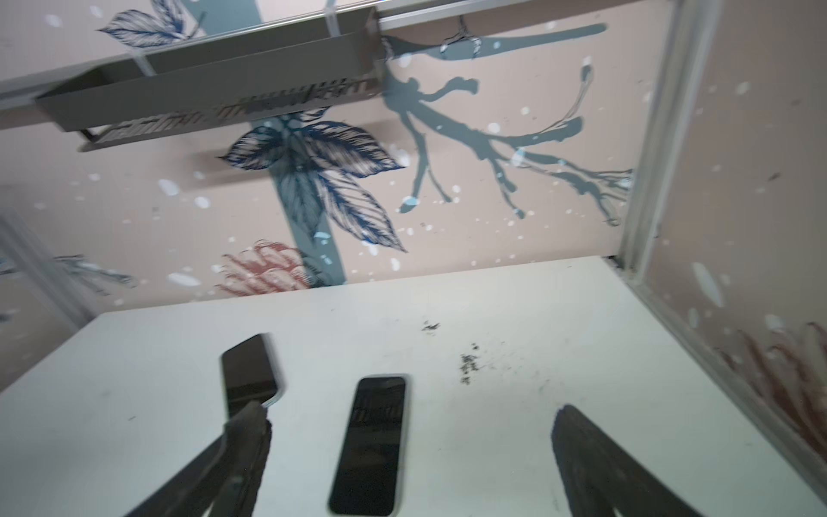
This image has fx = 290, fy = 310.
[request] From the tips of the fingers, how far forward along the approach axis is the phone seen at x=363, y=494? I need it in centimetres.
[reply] 10.4 centimeters in the pointing direction.
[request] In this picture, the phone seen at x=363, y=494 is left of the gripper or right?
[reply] left
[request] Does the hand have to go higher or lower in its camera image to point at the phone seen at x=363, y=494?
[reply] It has to go down to point at the phone seen at x=363, y=494.
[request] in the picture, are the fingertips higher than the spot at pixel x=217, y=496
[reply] Yes.
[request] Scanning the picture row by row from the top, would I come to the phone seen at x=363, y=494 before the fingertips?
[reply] No.
